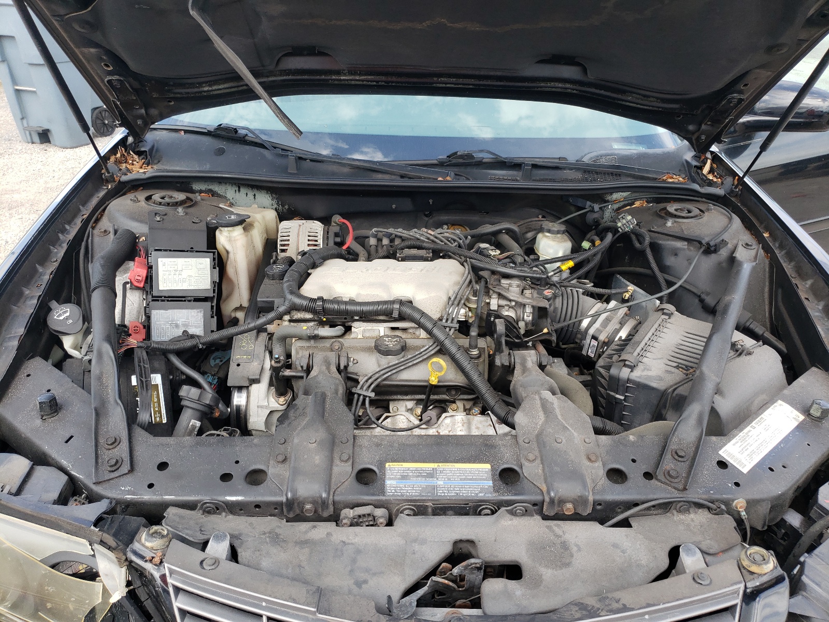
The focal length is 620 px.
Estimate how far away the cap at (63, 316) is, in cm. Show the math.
Endpoints: (46, 318), (82, 317)
Actual span ≈ 6.7 cm
Span in pixels = √((82 − 46)² + (318 − 317)²) = 36 px
Depth = focal length × actual span / span in pixels = 620 × 6.7 / 36 = 115.4 cm
